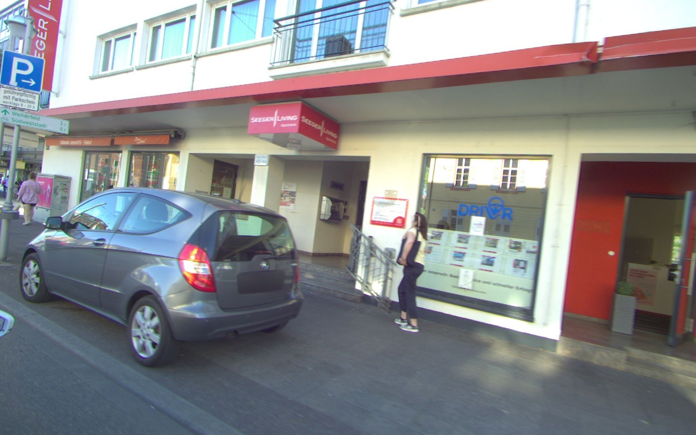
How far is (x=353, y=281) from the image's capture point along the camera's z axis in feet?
23.9

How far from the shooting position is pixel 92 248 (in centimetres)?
375

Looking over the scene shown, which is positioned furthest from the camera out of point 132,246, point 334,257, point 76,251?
point 334,257

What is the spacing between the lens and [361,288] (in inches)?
265

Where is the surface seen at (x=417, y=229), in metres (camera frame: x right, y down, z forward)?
(1.02, 0.03, 5.41)

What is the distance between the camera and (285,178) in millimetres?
10446

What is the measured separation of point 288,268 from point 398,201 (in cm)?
306

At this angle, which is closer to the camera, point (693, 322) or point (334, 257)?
point (693, 322)

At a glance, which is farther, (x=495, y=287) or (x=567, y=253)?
(x=495, y=287)

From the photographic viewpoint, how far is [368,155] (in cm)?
678

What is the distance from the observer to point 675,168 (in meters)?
6.06

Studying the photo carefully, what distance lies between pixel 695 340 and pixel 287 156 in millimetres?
8021

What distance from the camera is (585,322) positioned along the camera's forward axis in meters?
6.46

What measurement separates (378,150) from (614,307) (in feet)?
15.8

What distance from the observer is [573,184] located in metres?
5.14

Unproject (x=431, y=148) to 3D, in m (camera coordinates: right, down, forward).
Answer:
(1.43, -1.31, 6.20)

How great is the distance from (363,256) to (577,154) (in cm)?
377

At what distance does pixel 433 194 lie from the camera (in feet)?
30.1

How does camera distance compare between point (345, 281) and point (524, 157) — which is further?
point (345, 281)

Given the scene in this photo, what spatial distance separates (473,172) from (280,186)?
6.33 meters

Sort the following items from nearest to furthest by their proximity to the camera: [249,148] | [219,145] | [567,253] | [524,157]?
1. [567,253]
2. [524,157]
3. [249,148]
4. [219,145]

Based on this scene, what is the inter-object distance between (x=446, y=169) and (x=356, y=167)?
2730 mm

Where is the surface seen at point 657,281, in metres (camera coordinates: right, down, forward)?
(7.63, 1.30, 8.88)
